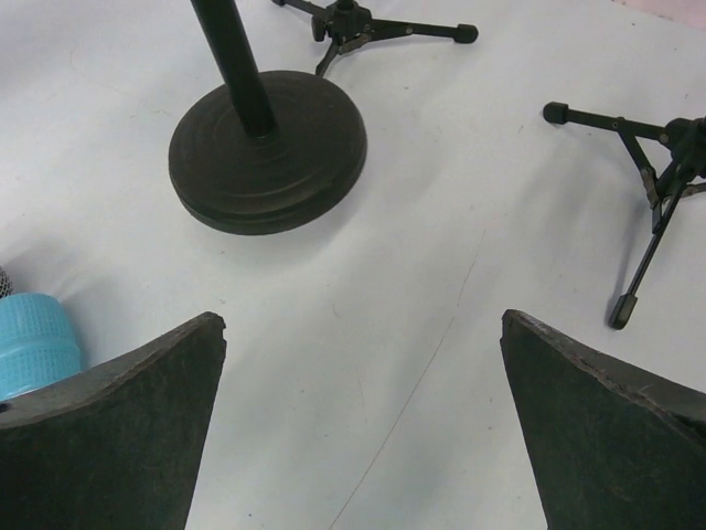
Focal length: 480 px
Work out how far point [311, 86] is from the camera's viewpoint.
0.267 m

Could you estimate how far point [4, 341] is from the camera?
0.246 m

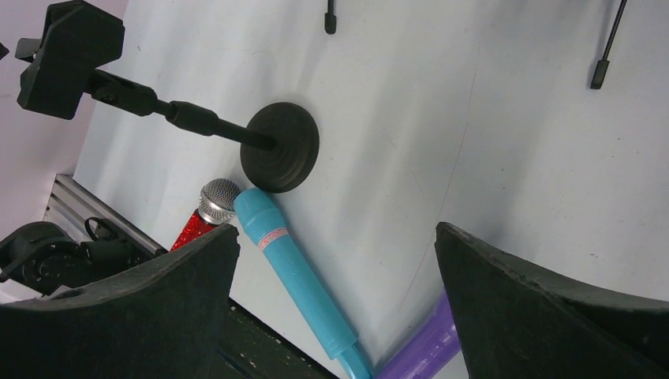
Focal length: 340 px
Work out how far point [611, 303] is from the camera's viewpoint.
0.062 m

Could you estimate how far point [620, 109] is from the camera?
0.261 m

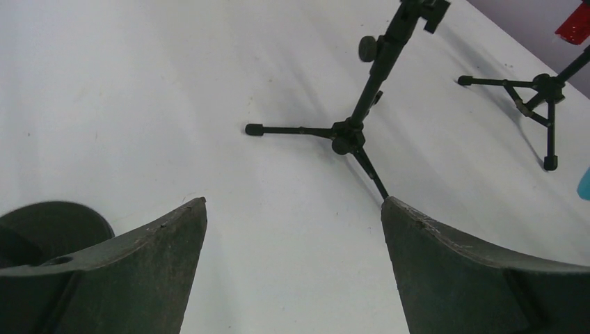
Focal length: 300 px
Work out how far point [16, 85] is from the camera's viewpoint.
0.347 m

Could you estimate how far point [457, 223] is from the camera?
0.351 m

